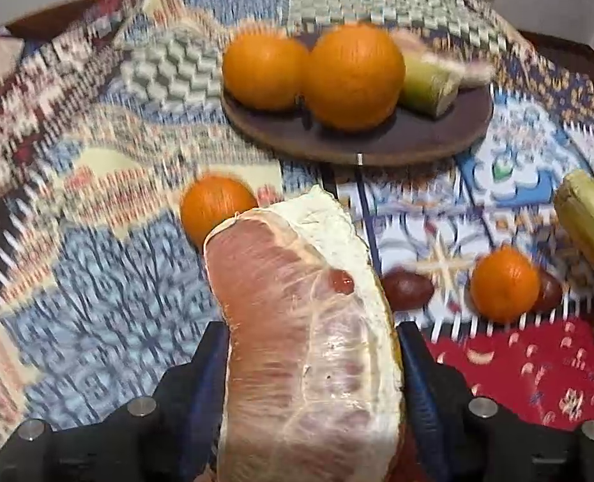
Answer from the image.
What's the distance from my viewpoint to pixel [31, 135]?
220 mm

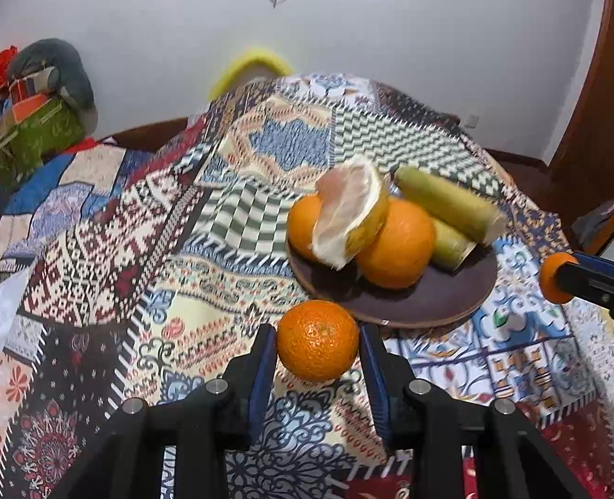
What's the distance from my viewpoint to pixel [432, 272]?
233 mm

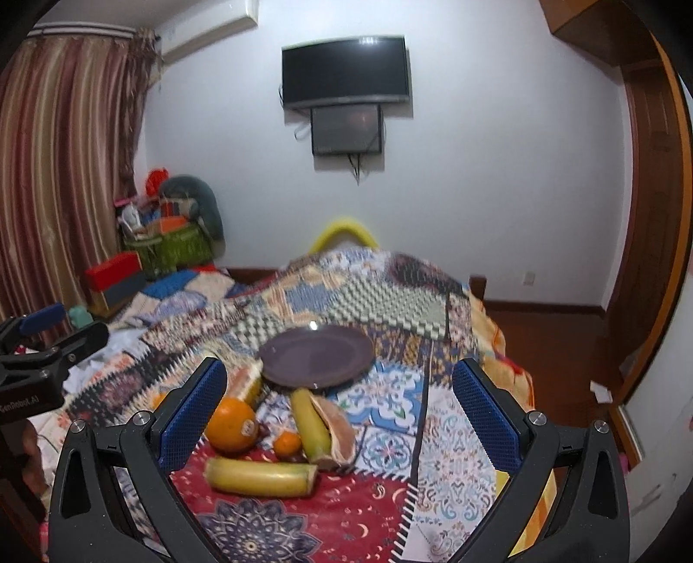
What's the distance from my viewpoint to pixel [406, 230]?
1532 mm

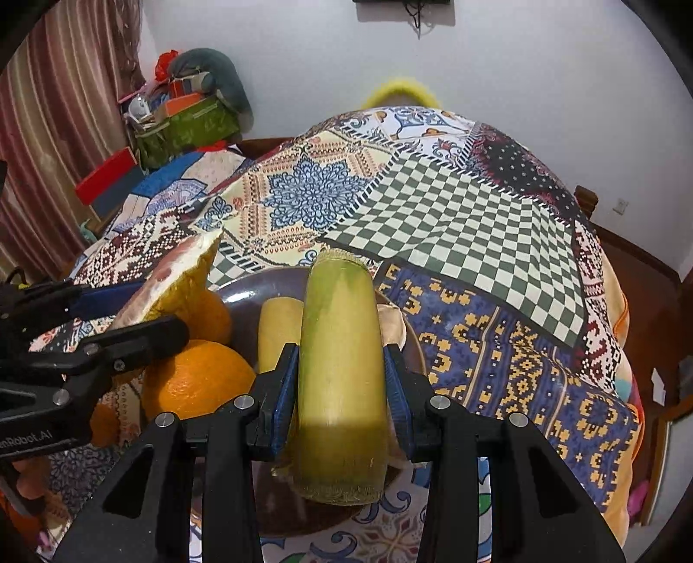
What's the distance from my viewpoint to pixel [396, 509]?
102 mm

